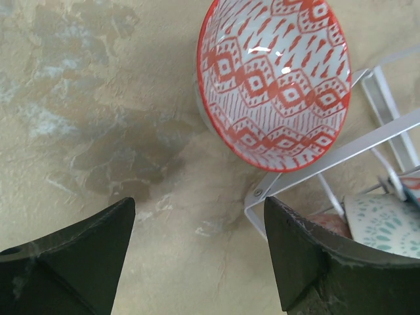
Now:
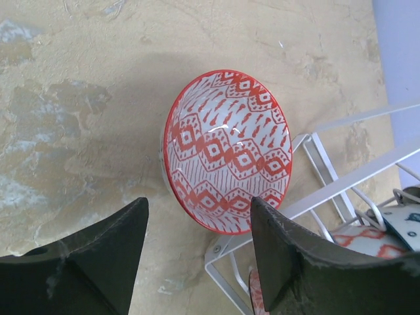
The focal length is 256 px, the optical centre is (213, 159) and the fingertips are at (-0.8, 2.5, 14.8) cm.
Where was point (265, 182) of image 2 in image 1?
[315, 118]
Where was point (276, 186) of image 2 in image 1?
[329, 121]
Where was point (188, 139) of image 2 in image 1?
[226, 69]
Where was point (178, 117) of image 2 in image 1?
[215, 39]
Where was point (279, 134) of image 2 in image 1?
[336, 59]
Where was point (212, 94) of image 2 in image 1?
[255, 10]
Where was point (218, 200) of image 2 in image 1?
[260, 139]
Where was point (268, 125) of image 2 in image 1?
[321, 50]
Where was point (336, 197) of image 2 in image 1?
[395, 139]
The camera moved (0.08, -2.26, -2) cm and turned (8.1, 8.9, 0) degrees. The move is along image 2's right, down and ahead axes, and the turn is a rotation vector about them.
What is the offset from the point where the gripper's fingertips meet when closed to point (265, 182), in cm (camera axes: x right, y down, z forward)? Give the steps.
Match in image 1: (315, 118)
Lens distortion: small
Without the rotation = (315, 118) rotated by (-8.1, -8.9, 0) degrees = (270, 156)
Shift in y = 156 − 182 = -26 px
Pixels from centre = 156 − 159 = -3 px
Depth = (focal length × move down − pixels from centre × move ahead) ÷ shift = (256 × (-2.26) − (-3) × (-2)) ÷ (-26) = (-578.56 − 6) ÷ (-26) = -584.56 ÷ (-26) = 22.5 cm
Right of the camera = (x − centre x) × depth ÷ focal length = (265 − 213) × 22.5 ÷ 256 = 4.6 cm
Down from the camera = (y − centre y) × depth ÷ focal length = (182 − 159) × 22.5 ÷ 256 = 2.0 cm
From the fingertips = (right, down, depth) − fingertips = (4.6, 2.0, 22.5) − (-0.8, 2.5, 14.8) = (5.4, -0.5, 7.7) cm
Would the fingertips close on that exact spot? no
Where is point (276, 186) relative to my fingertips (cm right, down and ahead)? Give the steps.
Match in image 1: (329, 121)
Lens distortion: small
Without the rotation = (329, 121) rotated by (-8.1, -8.9, 0) degrees = (283, 159)
Shift in y = 159 − 186 = -27 px
Pixels from centre = 159 − 159 = 0 px
Depth = (focal length × move down − pixels from centre × move ahead) ÷ shift = (256 × (-2.26) − 0 × (-2)) ÷ (-27) = (-578.56 − 0) ÷ (-27) = -578.56 ÷ (-27) = 21.4 cm
Right of the camera = (x − centre x) × depth ÷ focal length = (276 − 213) × 21.4 ÷ 256 = 5.3 cm
Down from the camera = (y − centre y) × depth ÷ focal length = (186 − 159) × 21.4 ÷ 256 = 2.3 cm
From the fingertips = (right, down, depth) − fingertips = (5.3, 2.3, 21.4) − (-0.8, 2.5, 14.8) = (6.1, -0.2, 6.6) cm
Would the fingertips close on that exact spot? no
